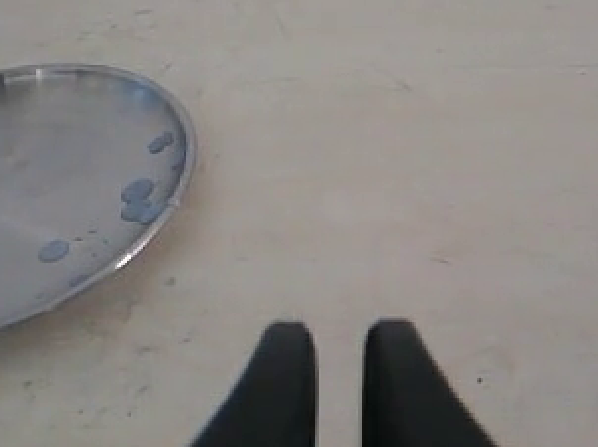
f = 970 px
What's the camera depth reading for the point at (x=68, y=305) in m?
Around 0.404 meters.
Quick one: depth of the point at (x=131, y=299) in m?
It's 0.401 meters away.
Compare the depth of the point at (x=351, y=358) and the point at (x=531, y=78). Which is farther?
The point at (x=531, y=78) sits farther back.
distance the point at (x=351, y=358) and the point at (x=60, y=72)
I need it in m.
It's about 0.451 meters.
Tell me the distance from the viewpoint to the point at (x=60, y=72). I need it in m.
Close to 0.526 meters.
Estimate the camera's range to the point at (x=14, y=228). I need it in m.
That's 0.452 meters.
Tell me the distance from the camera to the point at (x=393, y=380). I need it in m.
The depth is 0.101 meters.
